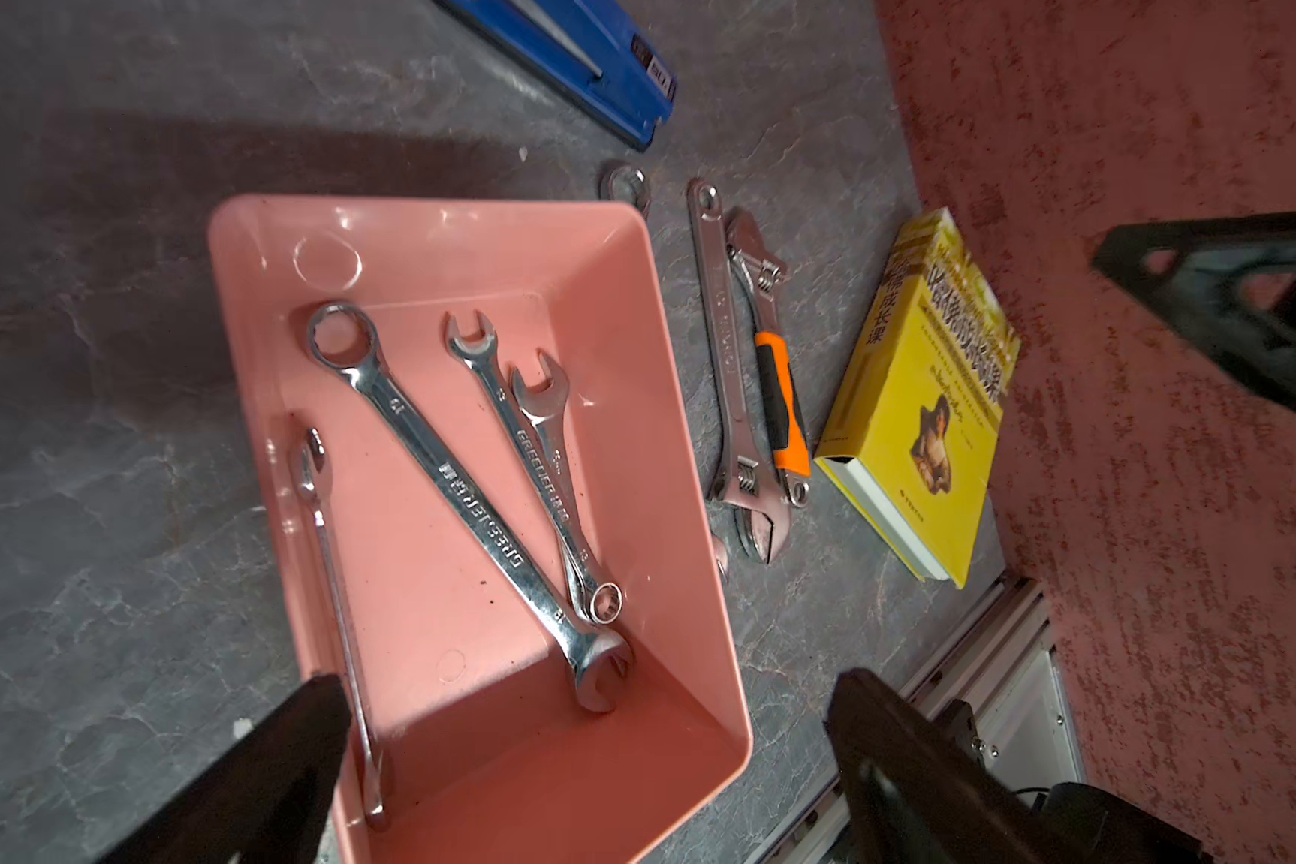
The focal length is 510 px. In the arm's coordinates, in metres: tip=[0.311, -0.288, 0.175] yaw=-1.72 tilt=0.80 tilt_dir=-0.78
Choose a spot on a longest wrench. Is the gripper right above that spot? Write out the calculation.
Longest wrench: at (466, 502)
Where the gripper would land: (407, 577)
Error right in the picture ≈ 0.024 m
Error up in the picture ≈ 0.031 m
Picture right, in the arm's axes = (cos(yaw), sin(yaw)) = (cos(-1.72), sin(-1.72)) = (-0.149, -0.989)
Picture up, in the arm's axes = (-sin(yaw), cos(yaw)) = (0.989, -0.149)
Move = error right × picture right + error up × picture up = 0.024 × (-0.149, -0.989) + 0.031 × (0.989, -0.149) = (0.027, -0.028) m
Goal = tip + move = (0.311, -0.288) + (0.027, -0.028) = (0.338, -0.316) m
Distance to move = √(0.027² + (-0.028)²) = 0.039 m
Lined up (within 0.02 m)? 0.039 ≥ 0.02, so no
